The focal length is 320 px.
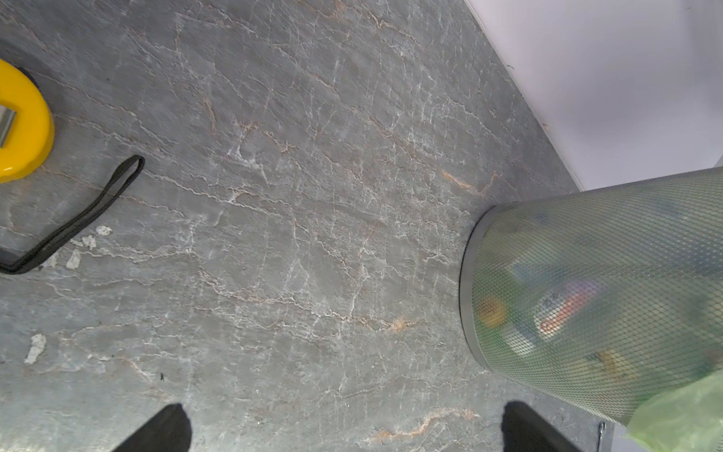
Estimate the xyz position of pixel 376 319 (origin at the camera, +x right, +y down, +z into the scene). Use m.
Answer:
(0.013, 0.085, 0.305)

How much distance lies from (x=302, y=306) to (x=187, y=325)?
3.45 inches

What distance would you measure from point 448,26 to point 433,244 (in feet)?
0.781

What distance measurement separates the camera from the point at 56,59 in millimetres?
171

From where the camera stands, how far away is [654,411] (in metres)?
0.247

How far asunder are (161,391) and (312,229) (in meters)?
0.152

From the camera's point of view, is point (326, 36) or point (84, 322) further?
point (326, 36)

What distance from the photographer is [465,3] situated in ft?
1.343

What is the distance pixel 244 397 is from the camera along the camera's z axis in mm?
225

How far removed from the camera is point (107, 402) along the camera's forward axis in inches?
6.90

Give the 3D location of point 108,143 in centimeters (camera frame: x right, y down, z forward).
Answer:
(-15.4, -4.7, 18.4)

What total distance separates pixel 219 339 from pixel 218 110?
0.506 feet

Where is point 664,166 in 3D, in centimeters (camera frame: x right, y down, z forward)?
(49.3, -8.9, 56.7)

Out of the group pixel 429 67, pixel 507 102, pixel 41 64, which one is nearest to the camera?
pixel 41 64

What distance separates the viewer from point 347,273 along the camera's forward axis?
0.287m

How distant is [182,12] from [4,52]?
10.0 centimetres

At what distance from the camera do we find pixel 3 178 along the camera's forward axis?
0.475ft

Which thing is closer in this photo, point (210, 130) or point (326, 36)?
point (210, 130)

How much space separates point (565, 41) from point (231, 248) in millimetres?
485

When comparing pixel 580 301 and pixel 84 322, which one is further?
pixel 580 301

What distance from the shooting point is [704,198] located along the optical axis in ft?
0.859

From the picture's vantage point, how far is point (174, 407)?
0.085 m

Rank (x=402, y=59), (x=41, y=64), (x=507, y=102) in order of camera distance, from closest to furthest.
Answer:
(x=41, y=64), (x=402, y=59), (x=507, y=102)
